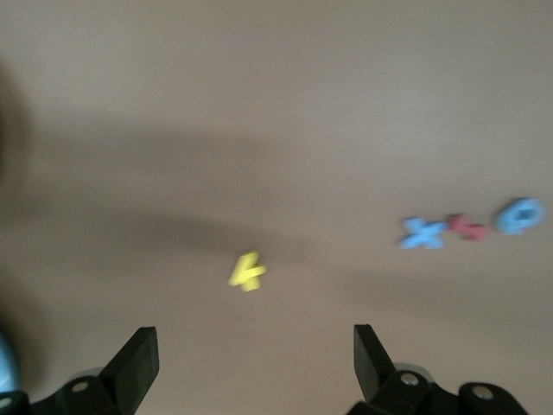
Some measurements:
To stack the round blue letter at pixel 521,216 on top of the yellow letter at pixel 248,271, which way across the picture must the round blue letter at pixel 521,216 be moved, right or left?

Left

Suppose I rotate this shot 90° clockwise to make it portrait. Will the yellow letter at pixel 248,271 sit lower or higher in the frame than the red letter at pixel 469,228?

Higher

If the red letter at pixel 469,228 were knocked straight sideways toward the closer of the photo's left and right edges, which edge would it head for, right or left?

Right

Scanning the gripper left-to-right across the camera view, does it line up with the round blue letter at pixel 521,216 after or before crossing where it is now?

After

